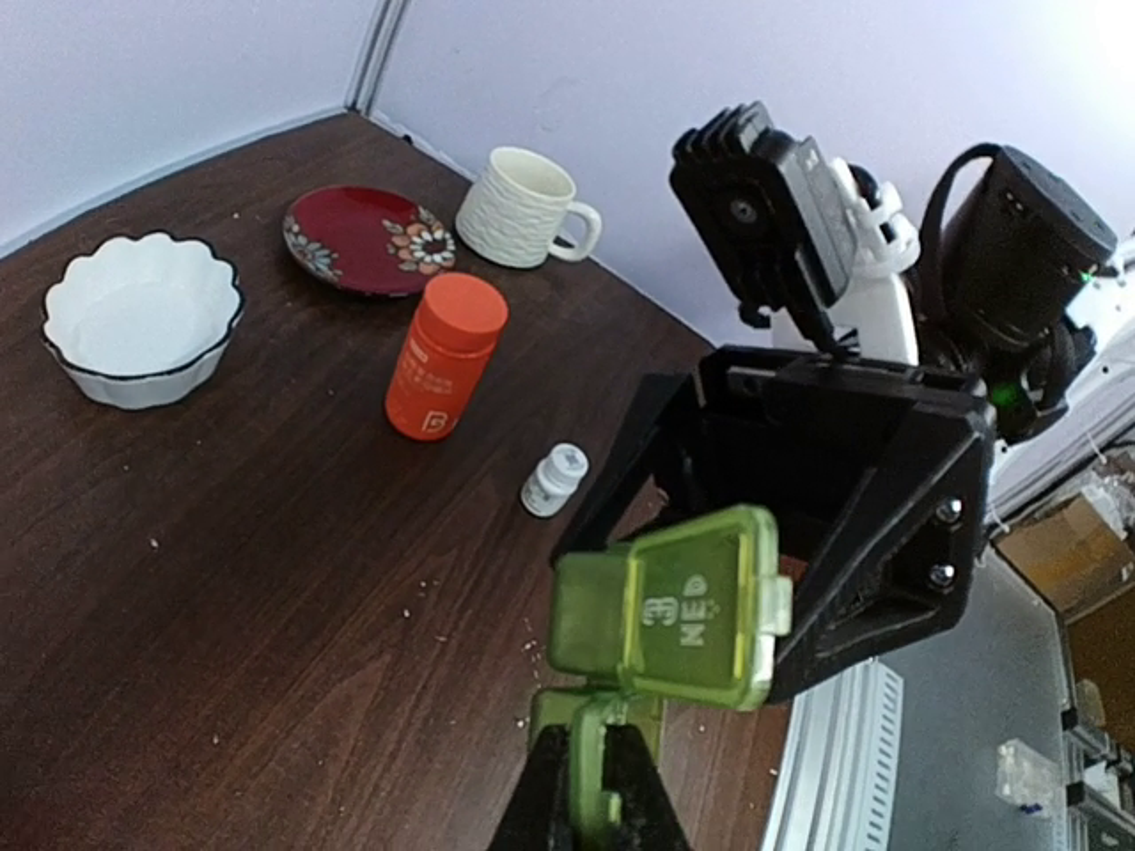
Question: If both were equally far from the lens, would the small white bottle at x=557, y=474 block more of the view behind it than the white cup?
(A) yes
(B) no
Answer: B

Question: Tearing strips off a print of this image starting at its top, which of the white cup or the small white bottle at x=557, y=474 is torn away first?
(A) the small white bottle
(B) the white cup
Answer: B

